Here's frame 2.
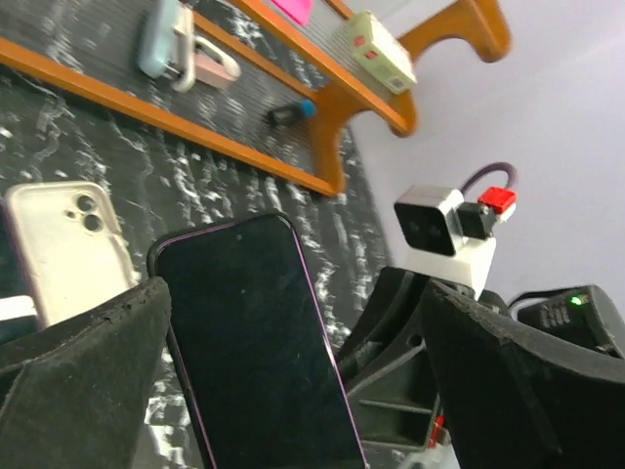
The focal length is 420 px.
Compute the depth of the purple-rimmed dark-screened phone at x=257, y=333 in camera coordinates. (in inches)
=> Maybe 7.9 in.
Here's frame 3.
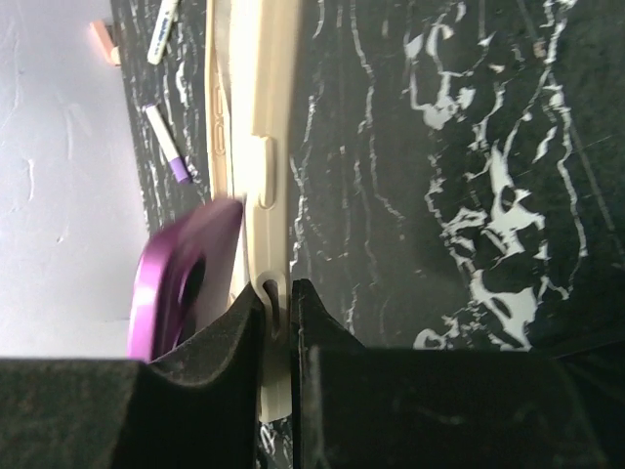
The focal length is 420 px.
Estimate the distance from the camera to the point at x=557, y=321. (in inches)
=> 5.9 in from the camera.
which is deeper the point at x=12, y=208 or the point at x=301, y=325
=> The point at x=12, y=208 is the more distant one.
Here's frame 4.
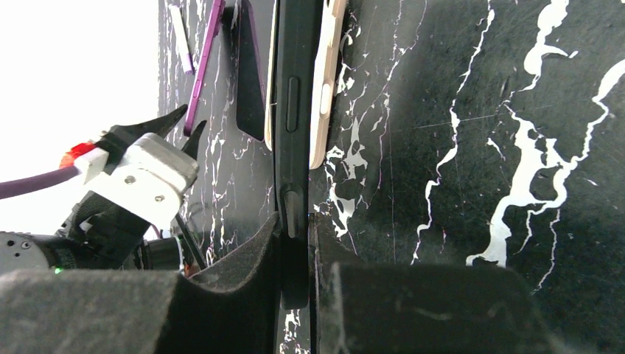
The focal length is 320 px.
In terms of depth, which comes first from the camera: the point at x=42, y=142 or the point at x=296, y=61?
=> The point at x=296, y=61 is the nearer one.
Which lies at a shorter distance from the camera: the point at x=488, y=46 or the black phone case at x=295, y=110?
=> Pretty sure it's the black phone case at x=295, y=110.
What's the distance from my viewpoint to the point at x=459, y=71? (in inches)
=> It's roughly 5.8 in from the lens.
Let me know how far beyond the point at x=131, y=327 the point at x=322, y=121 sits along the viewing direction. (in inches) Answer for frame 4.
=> Around 7.4 in, I think.
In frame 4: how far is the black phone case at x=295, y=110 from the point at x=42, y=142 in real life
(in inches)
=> About 29.2 in.
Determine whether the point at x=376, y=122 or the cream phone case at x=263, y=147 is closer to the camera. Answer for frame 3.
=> The cream phone case at x=263, y=147, by the look of it.
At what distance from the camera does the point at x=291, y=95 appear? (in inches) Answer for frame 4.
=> Somewhere near 4.0 in.
